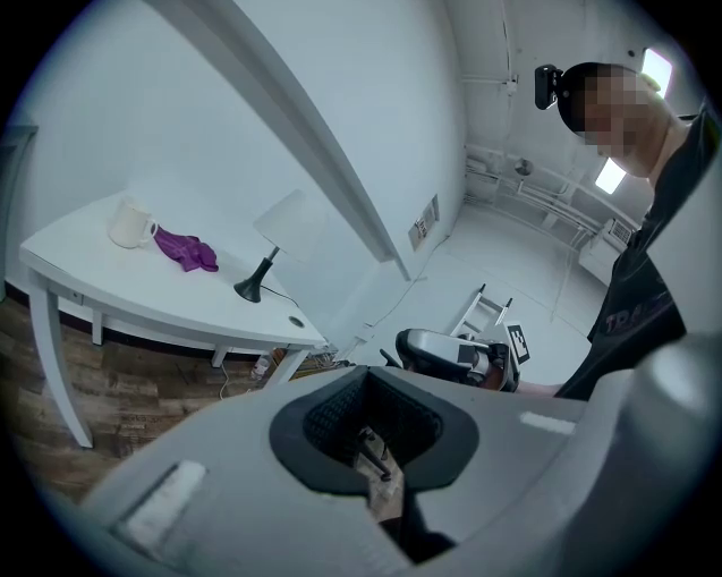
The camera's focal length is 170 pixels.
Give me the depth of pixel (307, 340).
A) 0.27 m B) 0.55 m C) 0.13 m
B) 0.55 m
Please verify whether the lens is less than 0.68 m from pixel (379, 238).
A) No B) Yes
A) No
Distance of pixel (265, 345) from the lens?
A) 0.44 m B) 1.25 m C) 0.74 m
A) 0.44 m
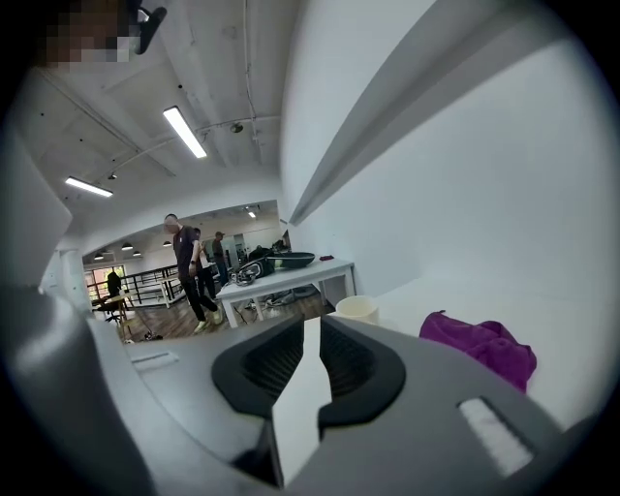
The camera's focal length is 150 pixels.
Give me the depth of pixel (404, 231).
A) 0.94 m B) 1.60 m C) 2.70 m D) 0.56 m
D) 0.56 m
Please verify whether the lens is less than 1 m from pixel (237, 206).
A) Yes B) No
B) No
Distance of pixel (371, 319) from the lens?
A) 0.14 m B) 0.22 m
B) 0.22 m
